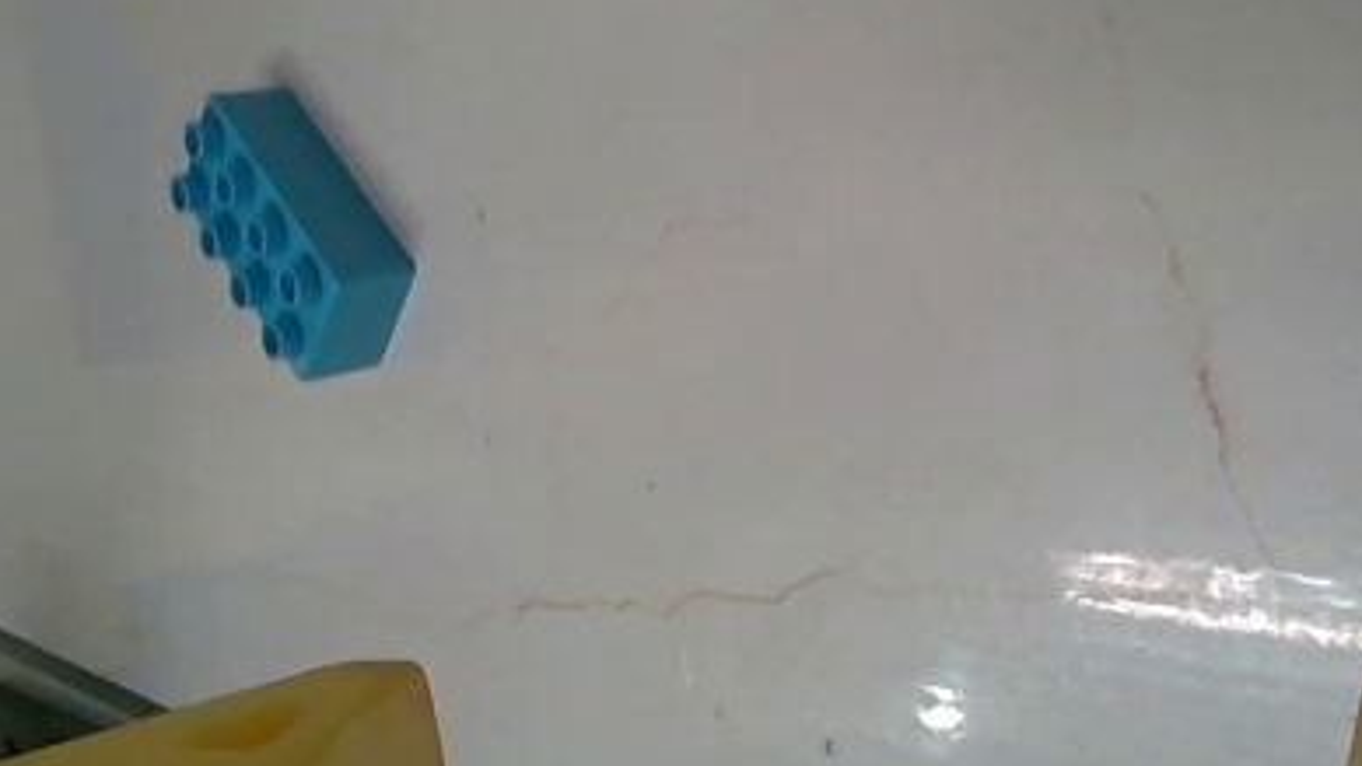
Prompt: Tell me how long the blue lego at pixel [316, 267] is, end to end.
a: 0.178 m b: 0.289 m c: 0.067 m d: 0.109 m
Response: c

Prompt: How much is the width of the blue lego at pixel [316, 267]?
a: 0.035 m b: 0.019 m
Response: a

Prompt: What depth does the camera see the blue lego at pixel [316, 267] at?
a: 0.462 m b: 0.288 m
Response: b

